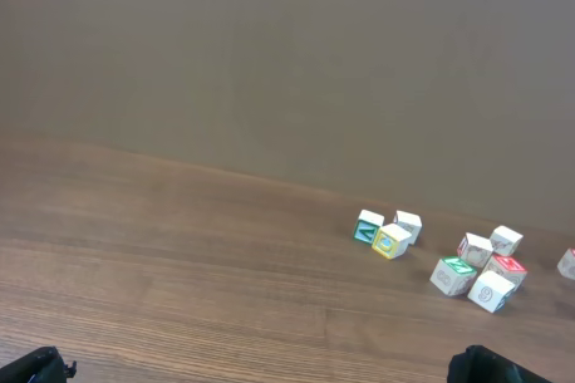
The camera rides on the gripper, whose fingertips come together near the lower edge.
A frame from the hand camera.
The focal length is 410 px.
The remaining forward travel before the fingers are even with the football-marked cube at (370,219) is 39 cm.
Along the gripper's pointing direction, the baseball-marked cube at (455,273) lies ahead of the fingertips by 30 cm.
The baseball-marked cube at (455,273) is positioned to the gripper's right.
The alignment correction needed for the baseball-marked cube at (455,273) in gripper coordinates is 20 cm to the right and 17 cm down.
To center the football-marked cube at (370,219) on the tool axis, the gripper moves 13 cm to the right and 14 cm down.
